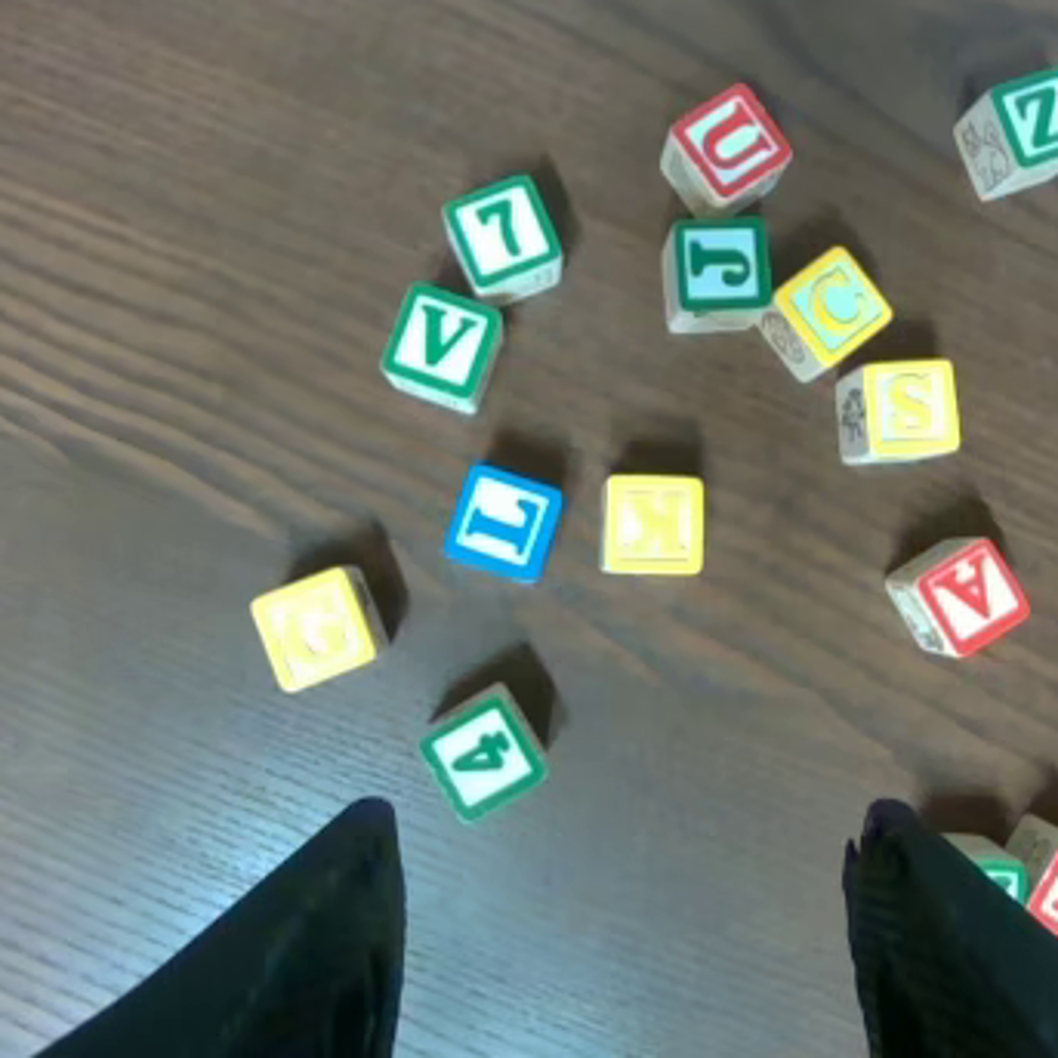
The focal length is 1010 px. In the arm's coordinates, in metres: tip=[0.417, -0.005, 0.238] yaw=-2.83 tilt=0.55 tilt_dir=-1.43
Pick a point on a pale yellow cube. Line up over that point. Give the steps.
Pale yellow cube: pixel (834, 313)
Going straight down, the gripper lands at: (536, 666)
Gap right in the image ≈ 0.092 m
Gap up in the image ≈ 0.114 m
Image right, in the arm's axes = (cos(yaw), sin(yaw)) = (cos(-2.83), sin(-2.83)) = (-0.952, -0.307)
Image up, in the arm's axes = (-sin(yaw), cos(yaw)) = (0.307, -0.952)
Move = gap right * image right + gap up * image up = 0.092 * (-0.952, -0.307) + 0.114 * (0.307, -0.952) = (-0.053, -0.137) m
New position = tip + move = (0.417, -0.005) + (-0.053, -0.137) = (0.364, -0.142) m
Distance to move = sqrt((-0.053)^2 + (-0.137)^2) = 0.147 m
Lined up already (within 0.02 m)? 0.147 >= 0.02, so no
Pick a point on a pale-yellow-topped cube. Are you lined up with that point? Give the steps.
Pale-yellow-topped cube: pixel (655, 504)
Going straight down, the gripper lands at: (536, 666)
Gap right in the image ≈ 0.036 m
Gap up in the image ≈ 0.052 m
Image right, in the arm's axes = (cos(yaw), sin(yaw)) = (cos(-2.83), sin(-2.83)) = (-0.952, -0.307)
Image up, in the arm's axes = (-sin(yaw), cos(yaw)) = (0.307, -0.952)
Move = gap right * image right + gap up * image up = 0.036 * (-0.952, -0.307) + 0.052 * (0.307, -0.952) = (-0.018, -0.061) m
New position = tip + move = (0.417, -0.005) + (-0.018, -0.061) = (0.399, -0.066) m
Distance to move = sqrt((-0.018)^2 + (-0.061)^2) = 0.064 m
Lined up (within 0.02 m)? 0.064 >= 0.02, so no
